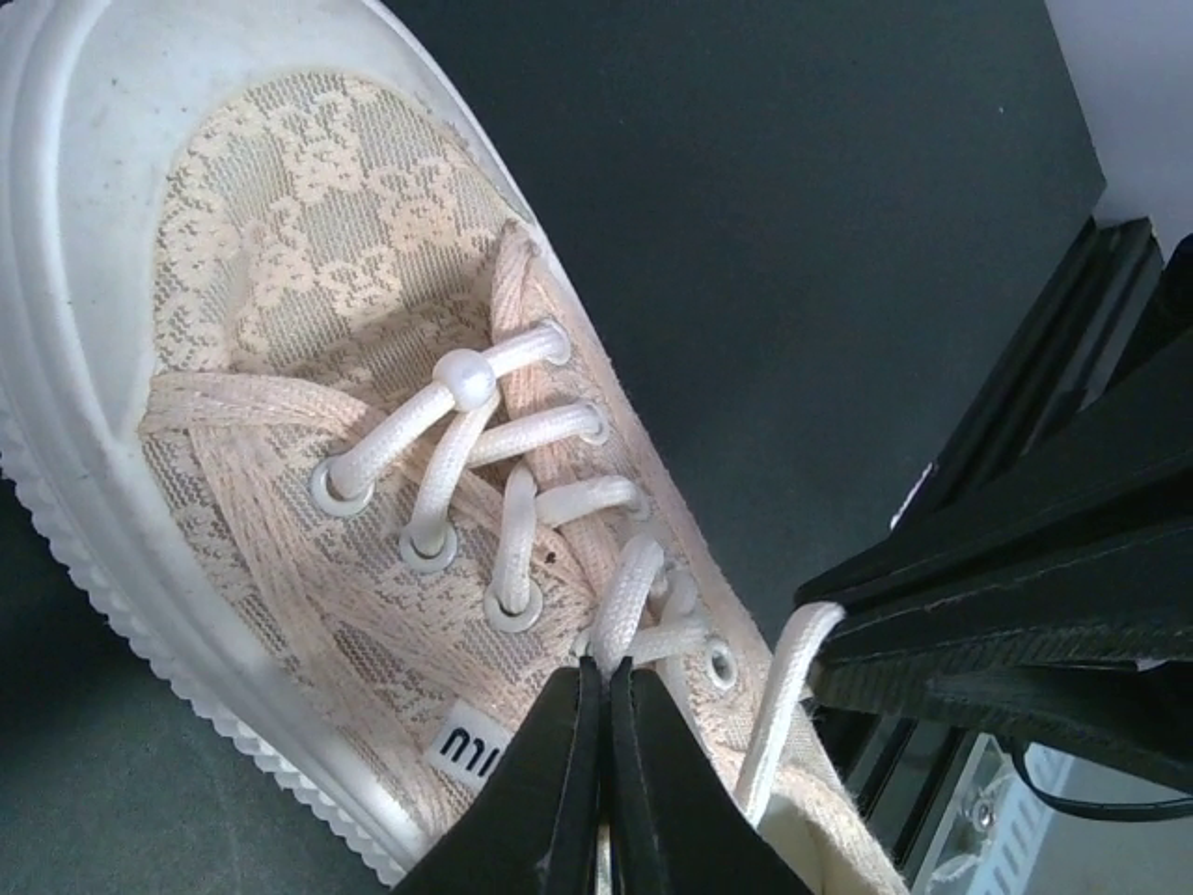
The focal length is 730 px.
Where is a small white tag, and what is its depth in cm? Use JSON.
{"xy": [470, 744], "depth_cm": 10.8}
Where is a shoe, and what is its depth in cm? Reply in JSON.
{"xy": [325, 439], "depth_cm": 10.8}
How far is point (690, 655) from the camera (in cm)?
11.8
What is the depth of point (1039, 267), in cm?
38.9
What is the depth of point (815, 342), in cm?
26.1
